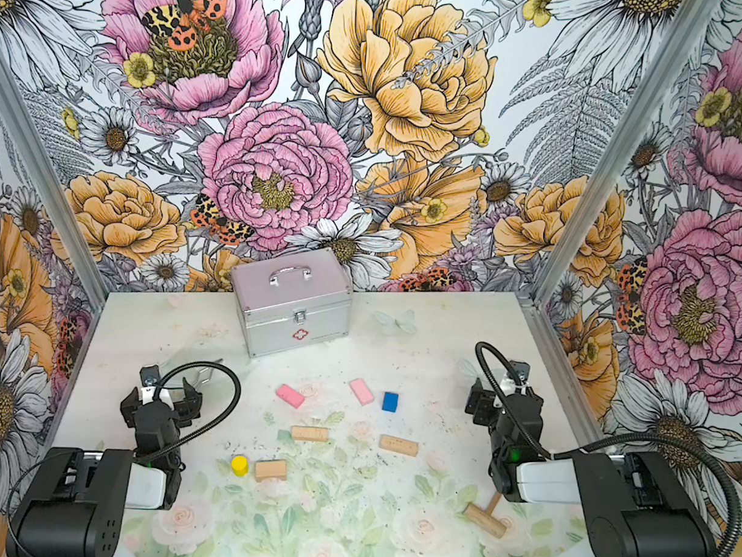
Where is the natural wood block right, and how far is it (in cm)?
(408, 447), 94.7 cm
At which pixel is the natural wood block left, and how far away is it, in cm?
(299, 432), 96.7 cm
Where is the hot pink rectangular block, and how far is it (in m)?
(287, 394), 1.031 m
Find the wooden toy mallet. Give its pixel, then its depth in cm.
(483, 518), 84.3 cm
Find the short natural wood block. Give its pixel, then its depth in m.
(274, 469), 0.902 m
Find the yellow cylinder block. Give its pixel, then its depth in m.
(239, 466), 0.905 m
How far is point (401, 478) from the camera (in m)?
0.916
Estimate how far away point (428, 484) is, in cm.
90.6
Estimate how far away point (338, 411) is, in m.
1.012
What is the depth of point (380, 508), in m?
0.879
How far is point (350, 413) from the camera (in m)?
1.010
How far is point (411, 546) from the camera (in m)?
0.836
